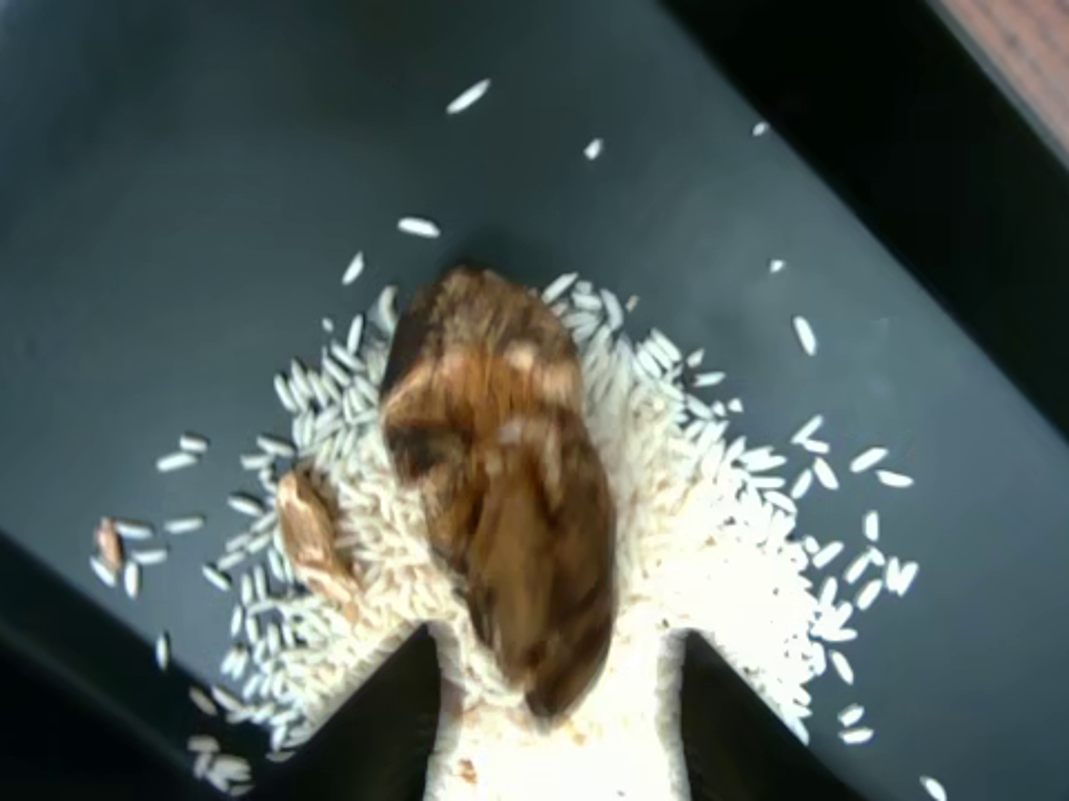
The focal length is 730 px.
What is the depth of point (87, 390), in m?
0.125
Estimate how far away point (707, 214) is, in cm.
11.6
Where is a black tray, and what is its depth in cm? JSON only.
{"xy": [136, 190], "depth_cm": 11.6}
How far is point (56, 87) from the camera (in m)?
0.113
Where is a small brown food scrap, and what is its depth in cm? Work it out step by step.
Pixel: (303, 510)
Edges: (290, 471), (329, 597)
Span in pixels = √((329 - 290)² + (597 - 471)²) = 132 px
Physical span ≈ 2.4 cm
Depth = focal length · physical span / span in pixels = 730 · 2.4 / 132 = 13.3 cm
